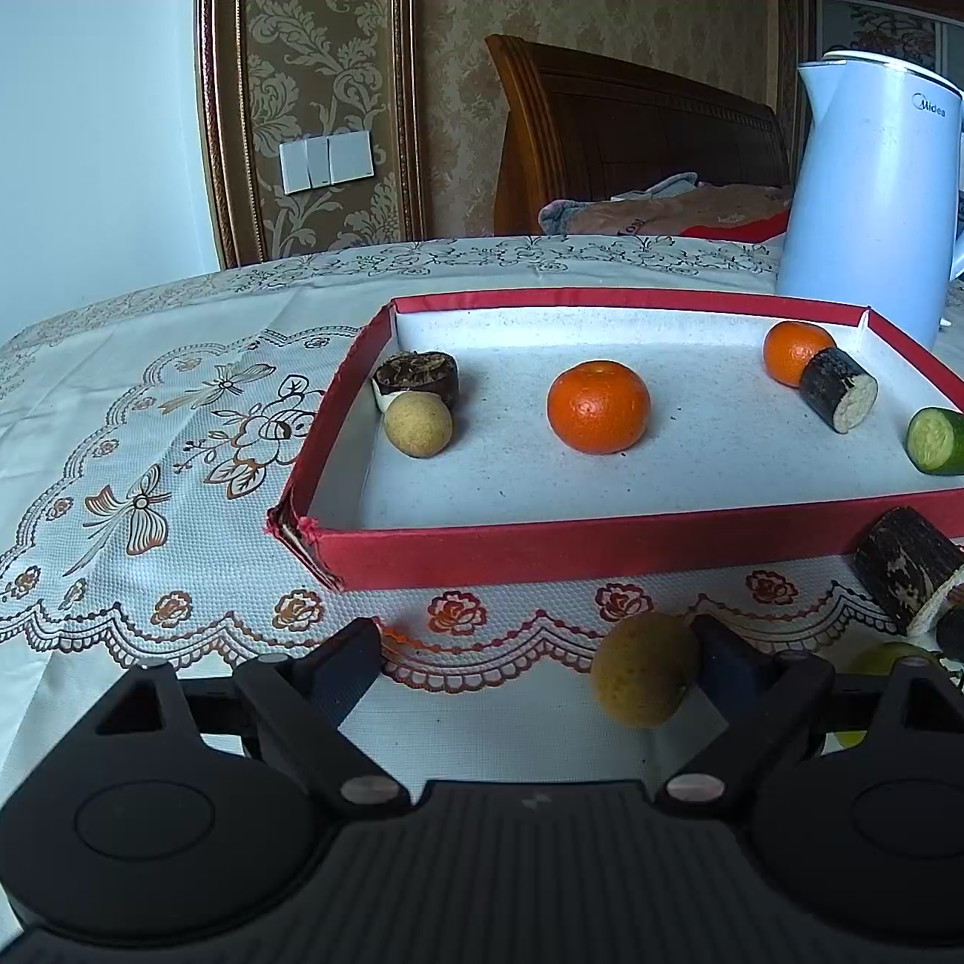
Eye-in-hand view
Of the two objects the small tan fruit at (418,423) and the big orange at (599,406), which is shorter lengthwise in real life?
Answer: the small tan fruit
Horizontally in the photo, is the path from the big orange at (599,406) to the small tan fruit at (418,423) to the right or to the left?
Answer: left
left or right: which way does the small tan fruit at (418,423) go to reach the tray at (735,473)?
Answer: right
